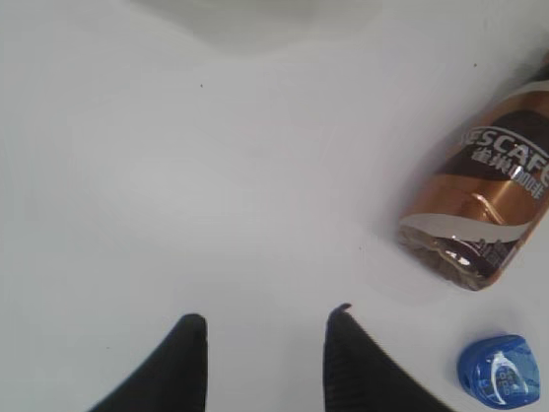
the coffee bottle seen at <493, 188> depth estimate: 23.5 cm
the blue sharpener seen at <500, 371> real width: 4.3 cm
range to the blue sharpener seen at <500, 371>: 26.8 cm
